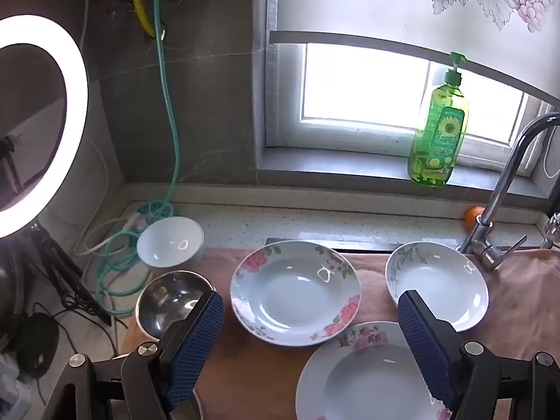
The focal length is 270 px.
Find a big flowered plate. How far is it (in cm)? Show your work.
Pixel: (294, 292)
Edges: (230, 293), (360, 293)
Apparent size = 360 - 230 = 130 px
Real size ~ 17.5 cm
Distance from the camera = focal length * real size / apparent size = 270 * 17.5 / 130 = 36.3 cm
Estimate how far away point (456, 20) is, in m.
0.374
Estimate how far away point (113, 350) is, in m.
0.301
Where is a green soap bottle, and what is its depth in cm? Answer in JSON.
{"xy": [437, 141], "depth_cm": 46.5}
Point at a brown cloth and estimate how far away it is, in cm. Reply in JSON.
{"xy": [236, 404], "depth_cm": 25.5}
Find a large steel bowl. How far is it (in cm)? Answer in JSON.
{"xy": [172, 294], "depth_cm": 32.7}
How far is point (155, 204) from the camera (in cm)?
53.5
